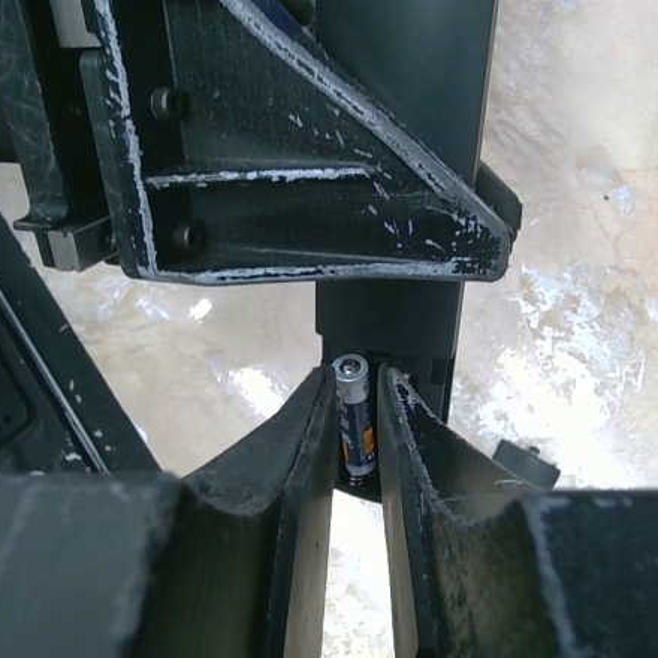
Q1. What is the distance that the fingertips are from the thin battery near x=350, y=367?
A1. 0.003 metres.

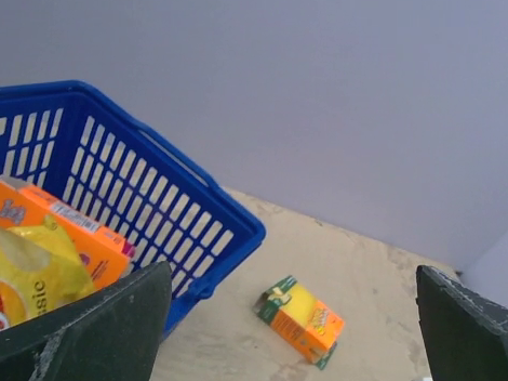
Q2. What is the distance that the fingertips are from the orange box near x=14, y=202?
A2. 0.399 metres.

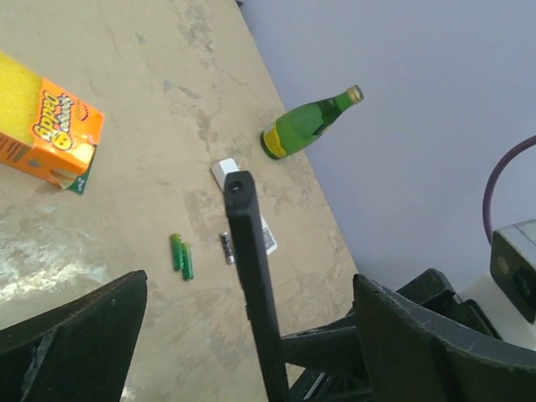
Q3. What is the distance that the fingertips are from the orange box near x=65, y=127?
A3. 0.245 metres.

